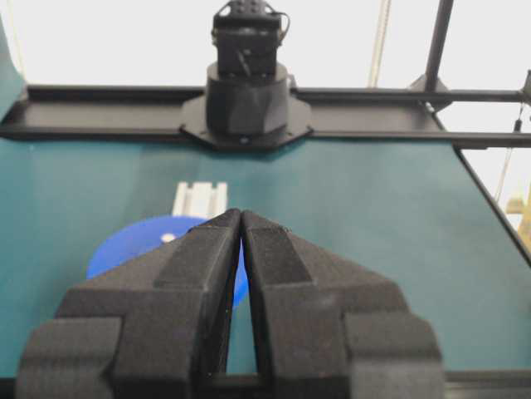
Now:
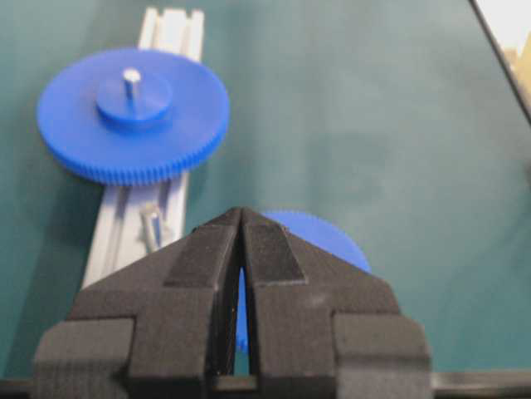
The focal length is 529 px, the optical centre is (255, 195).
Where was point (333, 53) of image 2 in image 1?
[342, 212]
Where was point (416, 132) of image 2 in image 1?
[423, 277]
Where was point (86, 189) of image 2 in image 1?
hidden
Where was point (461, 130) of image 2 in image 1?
[465, 273]
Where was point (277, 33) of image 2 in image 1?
[292, 197]
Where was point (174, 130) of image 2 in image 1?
hidden
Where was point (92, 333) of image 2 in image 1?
on the gripper
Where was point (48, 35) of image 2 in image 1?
[94, 208]
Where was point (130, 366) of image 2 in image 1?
on the gripper
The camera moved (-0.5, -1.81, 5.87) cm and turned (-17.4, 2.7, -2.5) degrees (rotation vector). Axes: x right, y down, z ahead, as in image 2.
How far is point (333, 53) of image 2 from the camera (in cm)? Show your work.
In image 1: (342, 212)
Lens distortion: small
Without the rotation = (342, 212) rotated by (17.4, -2.7, 2.5) degrees = (322, 52)
Disparity in x = 322 - 333 = -11 px
Pixels from centre = 322 - 255 = 67 px
Depth = (focal length · move right - pixels from centre · move ahead) / disparity = (529 · (-0.5) - 67 · 5.87) / (-11) = (-264.5 - 393.29) / (-11) = -657.79 / (-11) = 59.8 cm
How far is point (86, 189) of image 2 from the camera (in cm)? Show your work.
In image 1: hidden, so can't triangulate
Estimated depth ≈ 45.1 cm
